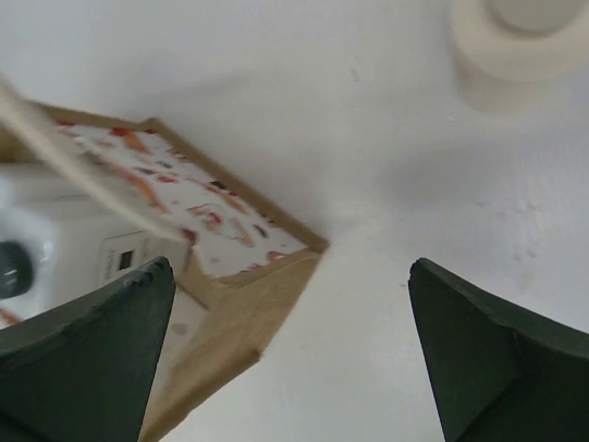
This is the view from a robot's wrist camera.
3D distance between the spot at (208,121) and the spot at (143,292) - 0.302 m
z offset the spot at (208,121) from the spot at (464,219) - 0.074 m
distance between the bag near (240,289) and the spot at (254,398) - 0.214 m
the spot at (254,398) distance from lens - 0.407 m
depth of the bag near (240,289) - 0.239 m
